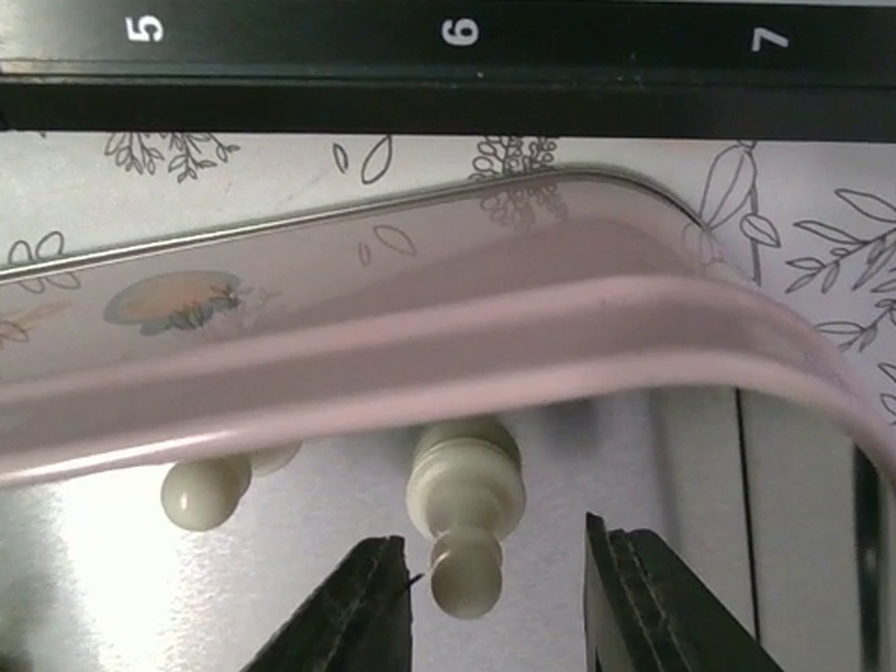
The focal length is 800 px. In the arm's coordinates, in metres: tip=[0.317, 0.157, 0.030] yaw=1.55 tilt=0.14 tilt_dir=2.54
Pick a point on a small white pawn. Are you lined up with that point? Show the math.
Small white pawn: pixel (463, 484)
Spot straight below the gripper: (514, 579)
Offset right in the picture ~ -0.006 m
Offset up in the picture ~ 0.006 m
Picture right, in the arm's axes = (cos(yaw), sin(yaw)) = (cos(1.55), sin(1.55)) = (0.021, 1.000)
Picture up, in the arm's axes = (-sin(yaw), cos(yaw)) = (-1.000, 0.021)
Move = offset right * picture right + offset up * picture up = -0.006 * (0.021, 1.000) + 0.006 * (-1.000, 0.021) = (-0.006, -0.006) m
New position = tip + move = (0.317, 0.157) + (-0.006, -0.006) = (0.311, 0.151) m
Length of the move = sqrt((-0.006)**2 + (-0.006)**2) = 0.008 m
Lined up (within 0.02 m)? 0.008 < 0.02, so yes
